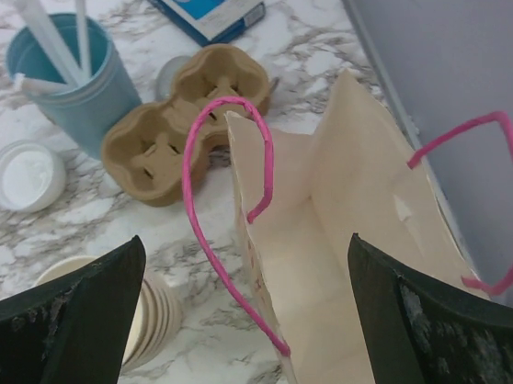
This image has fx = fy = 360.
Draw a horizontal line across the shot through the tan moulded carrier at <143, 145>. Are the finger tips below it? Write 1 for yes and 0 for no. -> 1.
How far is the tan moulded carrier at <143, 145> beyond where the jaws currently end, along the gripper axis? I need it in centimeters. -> Approximately 26.2 centimeters.
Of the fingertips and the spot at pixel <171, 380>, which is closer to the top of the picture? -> The fingertips are closer to the top edge than the spot at pixel <171, 380>.
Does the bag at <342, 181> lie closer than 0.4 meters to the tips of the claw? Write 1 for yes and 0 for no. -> 1
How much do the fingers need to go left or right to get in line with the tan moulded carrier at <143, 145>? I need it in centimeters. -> 13.6 centimeters to the left, approximately.
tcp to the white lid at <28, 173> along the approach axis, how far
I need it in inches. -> It's 9.7 inches.
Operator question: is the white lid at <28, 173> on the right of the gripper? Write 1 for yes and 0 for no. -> 0
